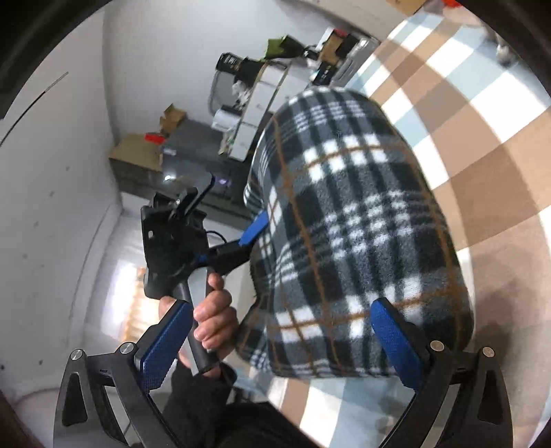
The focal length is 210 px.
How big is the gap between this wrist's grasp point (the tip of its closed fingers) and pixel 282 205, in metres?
0.09

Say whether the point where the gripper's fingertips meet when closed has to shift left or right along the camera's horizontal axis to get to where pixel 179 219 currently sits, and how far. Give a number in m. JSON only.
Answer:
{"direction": "left", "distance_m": 0.111}

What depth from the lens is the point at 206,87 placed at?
152.4 cm

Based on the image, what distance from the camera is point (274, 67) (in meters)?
1.10

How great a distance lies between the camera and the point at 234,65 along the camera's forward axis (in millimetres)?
1058

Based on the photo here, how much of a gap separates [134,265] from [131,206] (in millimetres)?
1029

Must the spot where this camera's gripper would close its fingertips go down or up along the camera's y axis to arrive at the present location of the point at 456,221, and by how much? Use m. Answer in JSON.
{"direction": "up", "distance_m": 0.050}

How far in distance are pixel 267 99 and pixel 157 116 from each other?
1488 mm

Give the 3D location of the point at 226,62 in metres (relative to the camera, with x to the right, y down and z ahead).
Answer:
(-0.380, -1.185, 1.028)

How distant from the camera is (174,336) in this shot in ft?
0.27

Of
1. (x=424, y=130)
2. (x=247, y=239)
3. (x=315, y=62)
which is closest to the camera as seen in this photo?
(x=424, y=130)

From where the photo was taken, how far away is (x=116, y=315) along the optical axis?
273.2 centimetres

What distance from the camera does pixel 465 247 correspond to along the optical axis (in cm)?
11.3

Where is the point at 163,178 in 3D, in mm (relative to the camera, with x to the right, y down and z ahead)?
(-1494, -754, 2283)

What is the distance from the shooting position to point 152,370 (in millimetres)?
60

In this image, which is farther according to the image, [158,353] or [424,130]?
[424,130]

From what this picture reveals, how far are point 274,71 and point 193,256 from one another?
4.663ft

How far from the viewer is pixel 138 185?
246.9cm

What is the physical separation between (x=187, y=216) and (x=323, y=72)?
1.16 metres

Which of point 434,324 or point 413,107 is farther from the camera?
point 413,107

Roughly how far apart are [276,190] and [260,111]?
1463 mm

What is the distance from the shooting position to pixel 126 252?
3.04m

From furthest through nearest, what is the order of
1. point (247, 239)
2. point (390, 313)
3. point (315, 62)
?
point (315, 62), point (247, 239), point (390, 313)

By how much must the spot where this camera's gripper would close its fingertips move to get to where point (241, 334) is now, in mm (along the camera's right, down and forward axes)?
(-49, 74, 98)

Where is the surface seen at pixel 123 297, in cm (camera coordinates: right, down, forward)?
(-286.6, 105.8, 292.4)

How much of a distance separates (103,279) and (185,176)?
2.58 m

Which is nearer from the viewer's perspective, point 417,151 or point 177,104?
point 417,151
